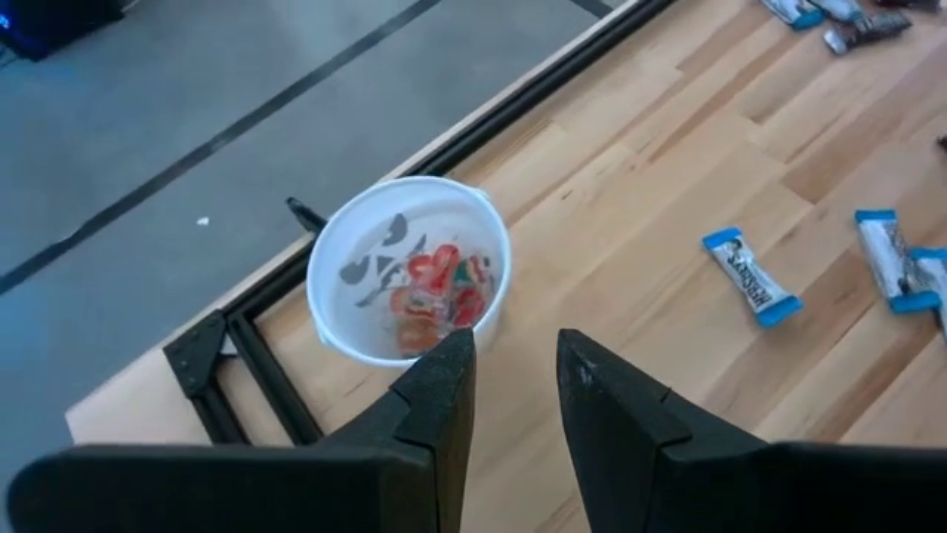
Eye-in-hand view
Is the gripper more to the left than the white basket at (416,213) is? Yes or no? No.
How far to go forward till I'm level with the white basket at (416,213)? Approximately 0.297 meters.
